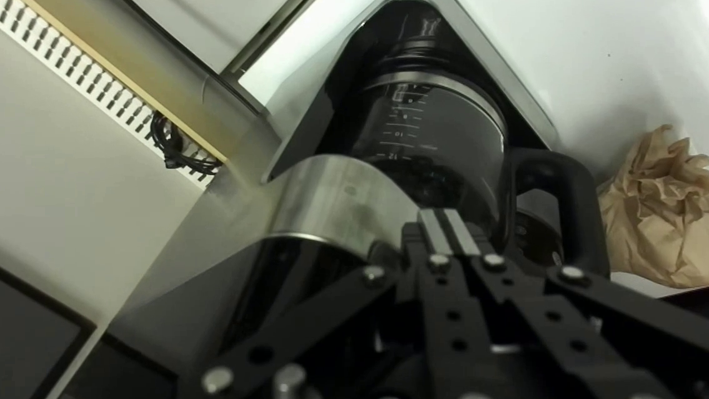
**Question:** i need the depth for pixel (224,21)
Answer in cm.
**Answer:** 53.4

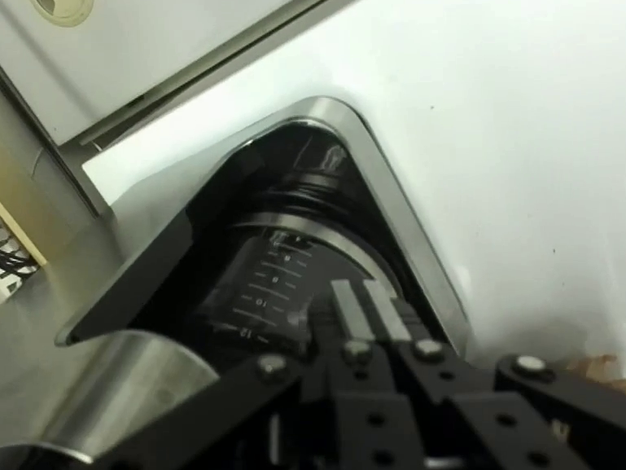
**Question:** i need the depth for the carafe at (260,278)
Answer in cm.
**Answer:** 29.1

